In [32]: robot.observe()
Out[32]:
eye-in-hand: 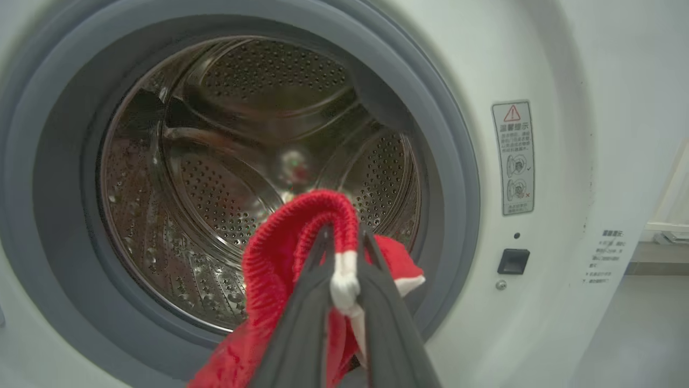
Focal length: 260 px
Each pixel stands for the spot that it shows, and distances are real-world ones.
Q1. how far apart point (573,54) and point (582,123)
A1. Around 4.3 cm.

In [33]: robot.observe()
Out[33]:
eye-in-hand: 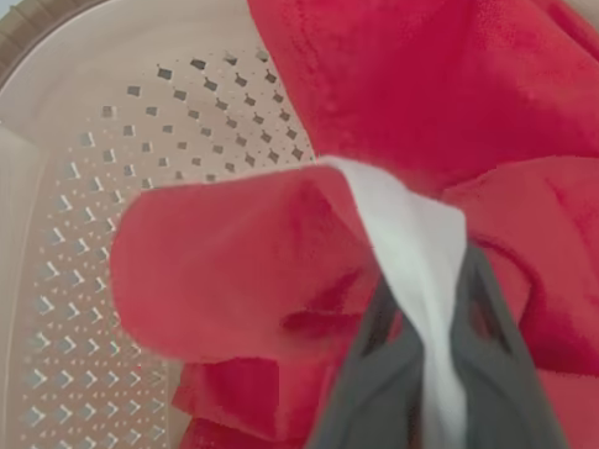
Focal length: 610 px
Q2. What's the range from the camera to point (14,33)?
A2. About 21.3 cm.

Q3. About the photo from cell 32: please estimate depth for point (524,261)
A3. It's 20.2 cm away.

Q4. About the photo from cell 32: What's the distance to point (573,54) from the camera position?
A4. 15.1 cm.

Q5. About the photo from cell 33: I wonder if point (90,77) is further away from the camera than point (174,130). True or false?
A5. False.

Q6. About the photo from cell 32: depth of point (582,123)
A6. Somewhere near 16.3 cm.

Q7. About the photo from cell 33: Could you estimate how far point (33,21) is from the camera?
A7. 21.7 cm from the camera.

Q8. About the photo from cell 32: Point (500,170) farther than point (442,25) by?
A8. Looks like 3.2 cm.

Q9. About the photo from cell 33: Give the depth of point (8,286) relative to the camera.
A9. Close to 21.9 cm.

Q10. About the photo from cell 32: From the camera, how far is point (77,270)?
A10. Close to 19.8 cm.

